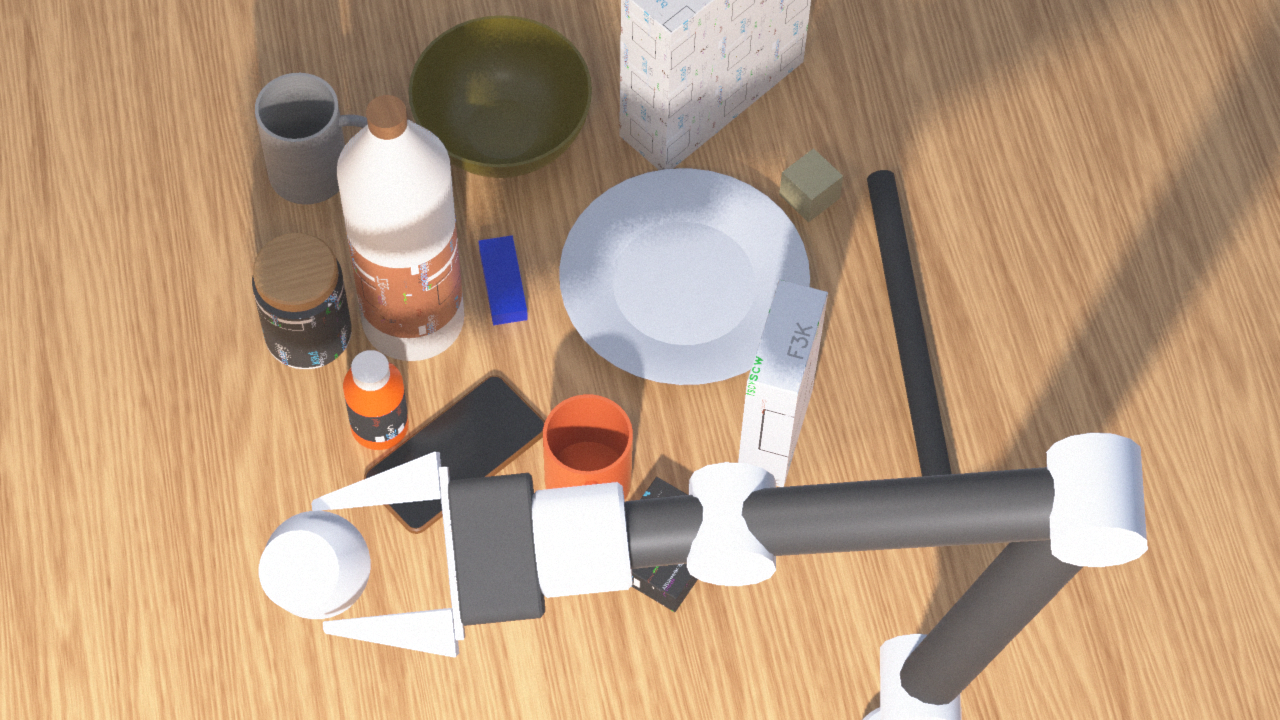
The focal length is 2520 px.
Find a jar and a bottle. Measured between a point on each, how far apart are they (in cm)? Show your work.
Jar: pixel (301, 301), depth ~ 203.8 cm
Bottle: pixel (375, 401), depth ~ 203.3 cm
Offset across the image ~ 10.1 cm
Depth offset = 203.8 - 203.3 = 0.5 cm
Total distance = sqrt(offset across the image**2 + depth offset**2) = sqrt(10.1**2 + 0.5**2) = 10.1 cm
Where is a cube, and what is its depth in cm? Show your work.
Location: (811, 185)
Edges: (790, 205), (831, 165)
Apparent span = sqrt((831 - 790)**2 + (205 - 165)**2) = 57 px
True span ~ 5.0 cm
Distance from the camera = focal length * true span / apparent span = 2520 * 5.0 / 57 = 221.1 cm
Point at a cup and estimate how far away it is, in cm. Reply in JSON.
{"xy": [315, 565], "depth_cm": 163.5}
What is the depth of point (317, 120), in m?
2.216
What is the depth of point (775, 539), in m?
1.638
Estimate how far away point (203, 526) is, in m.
2.064
